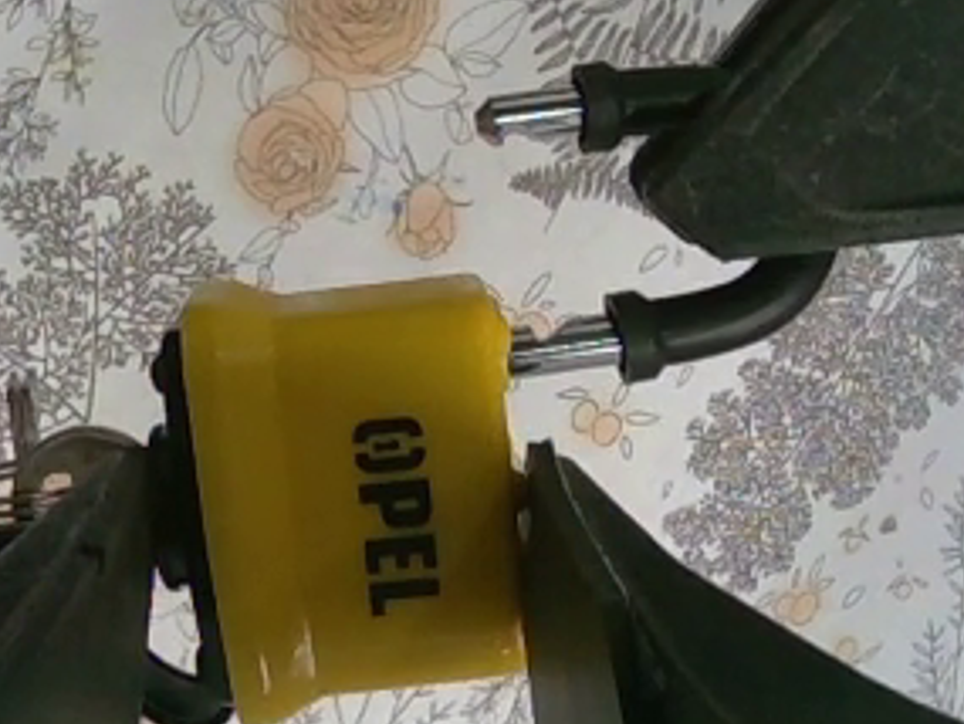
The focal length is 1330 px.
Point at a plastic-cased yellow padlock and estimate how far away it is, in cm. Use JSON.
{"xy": [346, 411], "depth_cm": 14.0}
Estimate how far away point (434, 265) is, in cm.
33.9
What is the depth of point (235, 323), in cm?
14.1
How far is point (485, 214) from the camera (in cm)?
34.1
